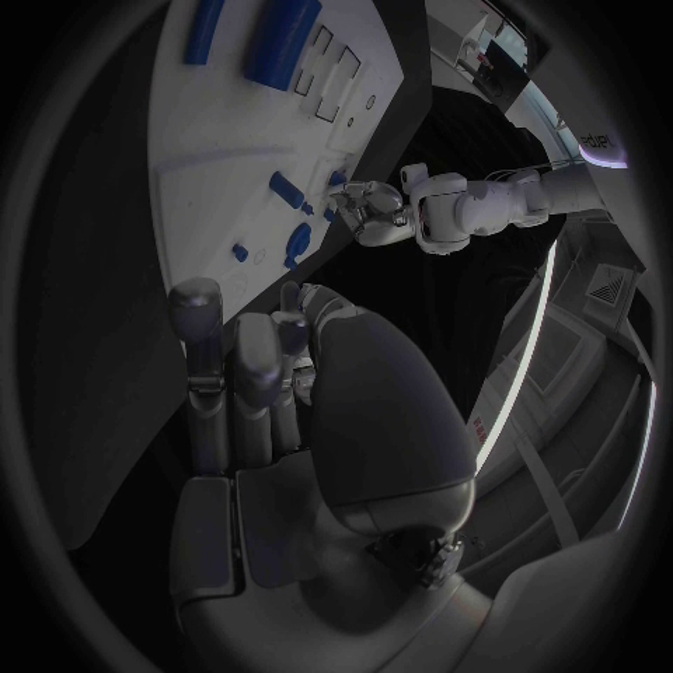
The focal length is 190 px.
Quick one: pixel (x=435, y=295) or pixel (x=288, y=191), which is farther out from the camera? pixel (x=435, y=295)
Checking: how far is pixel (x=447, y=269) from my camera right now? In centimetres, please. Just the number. 89.2
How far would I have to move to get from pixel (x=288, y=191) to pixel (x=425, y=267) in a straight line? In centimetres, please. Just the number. 91.2
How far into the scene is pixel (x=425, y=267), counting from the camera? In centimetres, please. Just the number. 88.0
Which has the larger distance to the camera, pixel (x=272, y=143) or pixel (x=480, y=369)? pixel (x=480, y=369)
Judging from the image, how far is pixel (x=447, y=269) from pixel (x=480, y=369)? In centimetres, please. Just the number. 60.7
